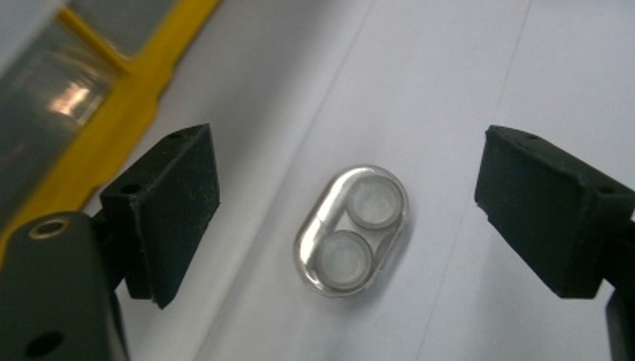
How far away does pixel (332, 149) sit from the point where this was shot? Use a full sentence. The camera is separated from pixel (332, 149) by 0.19m.
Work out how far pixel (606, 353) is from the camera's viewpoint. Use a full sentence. In this image, the depth of pixel (606, 353) is roughly 0.14m.
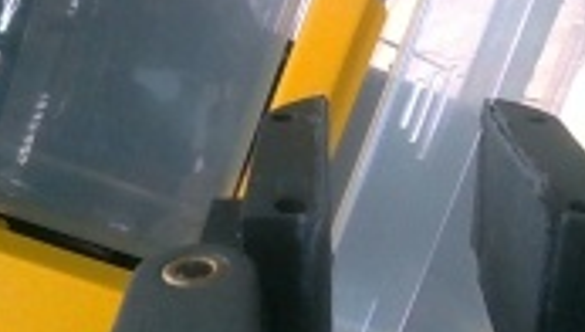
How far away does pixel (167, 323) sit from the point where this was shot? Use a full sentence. The camera is separated from pixel (167, 323) by 0.07m.
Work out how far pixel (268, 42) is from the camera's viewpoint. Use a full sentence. In this image, the depth of pixel (268, 42) is roughly 0.17m.
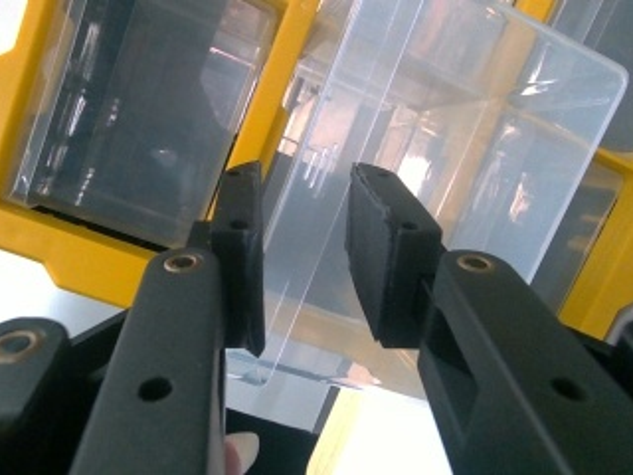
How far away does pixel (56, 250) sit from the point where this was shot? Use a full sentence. The camera is separated from pixel (56, 250) by 0.16m.
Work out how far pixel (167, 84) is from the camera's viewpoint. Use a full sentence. In this image, the depth of pixel (167, 84) is roughly 0.18m.
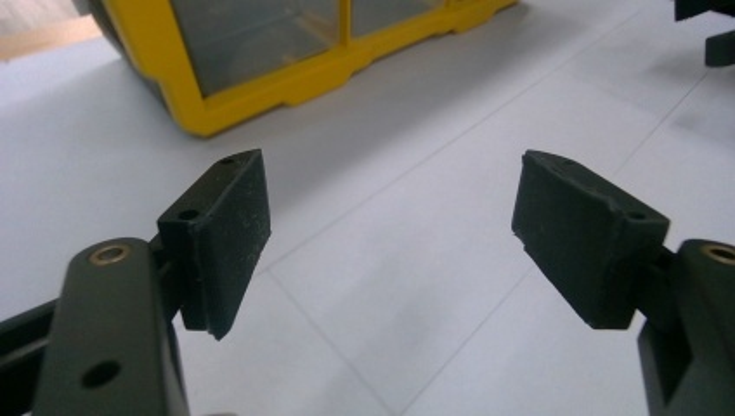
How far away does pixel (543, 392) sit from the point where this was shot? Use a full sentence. The camera is separated from pixel (543, 392) by 0.16m.
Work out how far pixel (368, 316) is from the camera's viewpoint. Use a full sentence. In this image, the depth of pixel (368, 316) is roughly 0.18m.
